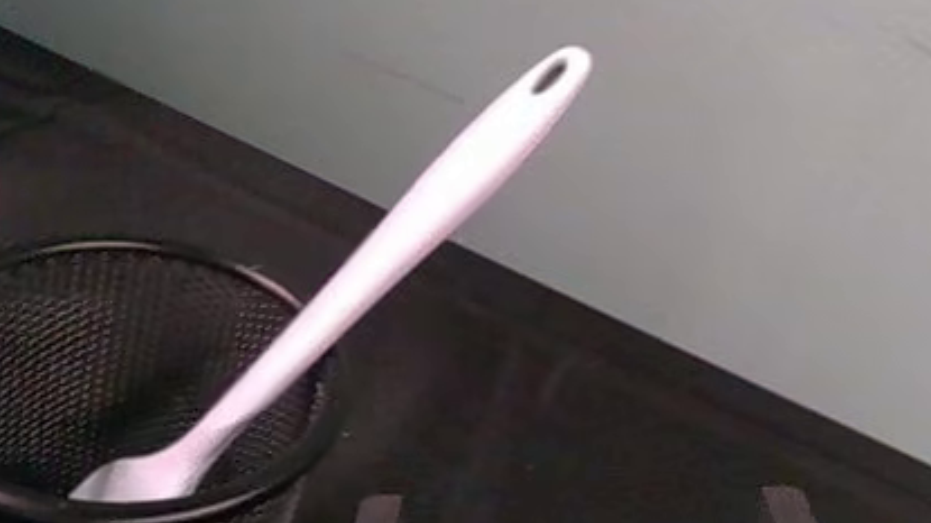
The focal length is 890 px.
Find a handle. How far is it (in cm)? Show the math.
Pixel: (501, 138)
Endpoints: (185, 454), (587, 53)
Span in pixels = √((587 − 185)² + (454 − 53)²) = 568 px
Physical span ≈ 13.6 cm
Distance from the camera = focal length × physical span / span in pixels = 890 × 13.6 / 568 = 21.3 cm
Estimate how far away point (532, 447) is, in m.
0.352
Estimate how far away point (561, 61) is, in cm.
20.6
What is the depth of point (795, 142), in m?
0.692
